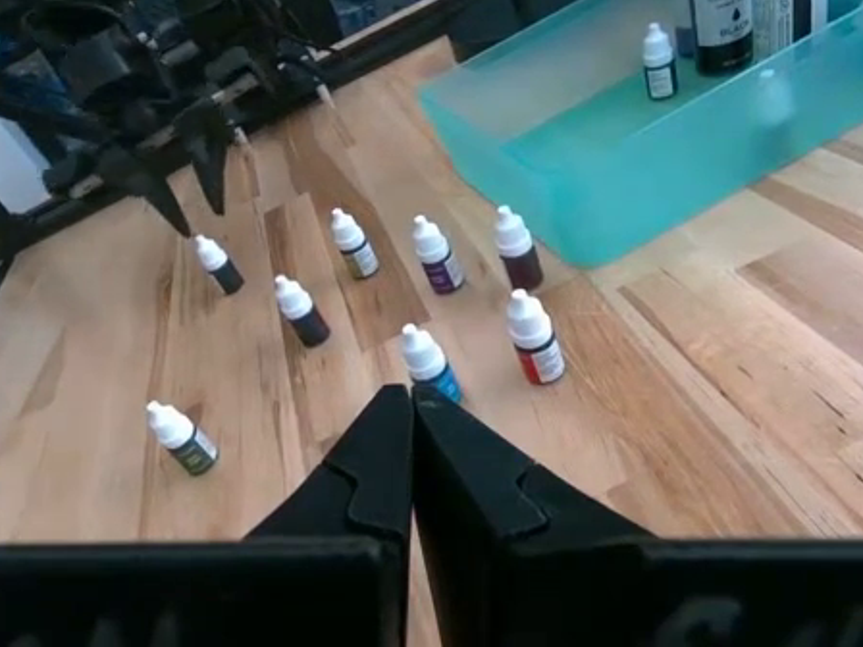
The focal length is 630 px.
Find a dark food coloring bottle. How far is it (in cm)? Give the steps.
Pixel: (295, 303)
Edge pixels: (278, 276), (319, 343)
Size in pixels = √((319 - 278)² + (343 - 276)²) = 79 px
Real size ≈ 4.7 cm
Depth = focal length · real size / size in pixels = 630 · 4.7 / 79 = 37.5 cm
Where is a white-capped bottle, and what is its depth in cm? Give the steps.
Pixel: (351, 241)
Edge pixels: (334, 208), (369, 275)
Size in pixels = √((369 - 334)² + (275 - 208)²) = 76 px
Real size ≈ 4.8 cm
Depth = focal length · real size / size in pixels = 630 · 4.8 / 76 = 39.8 cm
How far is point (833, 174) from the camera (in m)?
0.310
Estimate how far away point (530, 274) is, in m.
0.332
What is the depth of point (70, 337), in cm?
52.1
